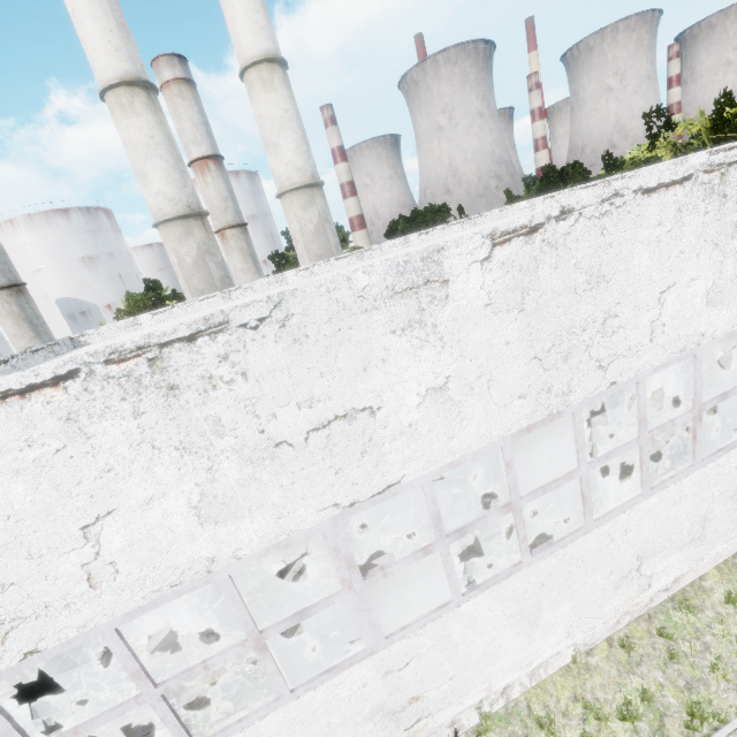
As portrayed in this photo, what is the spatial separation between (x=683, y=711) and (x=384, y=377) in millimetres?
7433

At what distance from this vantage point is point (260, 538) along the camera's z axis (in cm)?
440

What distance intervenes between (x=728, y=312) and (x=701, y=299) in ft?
2.45

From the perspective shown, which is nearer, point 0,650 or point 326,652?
point 0,650

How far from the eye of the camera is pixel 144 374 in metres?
3.62

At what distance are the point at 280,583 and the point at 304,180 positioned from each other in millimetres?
19843

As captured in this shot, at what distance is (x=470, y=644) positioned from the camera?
19.6 feet

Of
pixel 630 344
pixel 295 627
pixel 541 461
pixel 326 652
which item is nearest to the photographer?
pixel 630 344

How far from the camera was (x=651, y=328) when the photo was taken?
565cm

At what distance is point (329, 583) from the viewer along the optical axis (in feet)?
32.8

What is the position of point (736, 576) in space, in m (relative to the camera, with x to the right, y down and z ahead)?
(7.51, 4.24, 7.52)

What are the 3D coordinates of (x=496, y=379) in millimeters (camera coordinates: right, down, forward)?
(1727, 147, 4957)

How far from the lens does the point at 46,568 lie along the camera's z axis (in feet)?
12.3

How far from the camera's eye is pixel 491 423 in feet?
16.7

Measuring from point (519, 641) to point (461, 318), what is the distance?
5.81m

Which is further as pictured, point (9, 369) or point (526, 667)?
point (9, 369)

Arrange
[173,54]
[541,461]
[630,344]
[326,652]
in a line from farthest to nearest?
[173,54]
[541,461]
[326,652]
[630,344]

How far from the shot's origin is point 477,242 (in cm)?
441

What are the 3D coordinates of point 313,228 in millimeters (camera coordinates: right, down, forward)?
(-3215, -8223, 21656)

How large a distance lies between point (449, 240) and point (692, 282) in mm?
4308

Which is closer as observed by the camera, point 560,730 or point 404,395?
point 404,395

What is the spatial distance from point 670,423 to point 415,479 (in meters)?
4.83

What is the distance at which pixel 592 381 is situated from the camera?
552 cm
